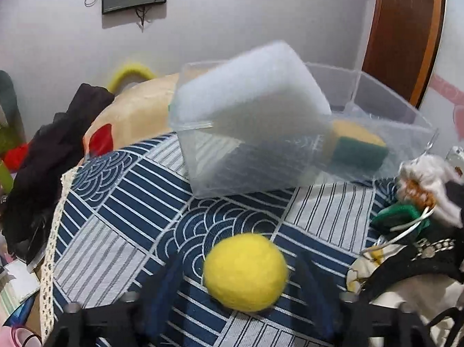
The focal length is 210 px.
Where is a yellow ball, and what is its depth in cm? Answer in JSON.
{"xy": [244, 268], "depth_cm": 10.6}
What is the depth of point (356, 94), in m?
0.259
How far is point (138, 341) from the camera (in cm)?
5.5
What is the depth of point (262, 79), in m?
0.090
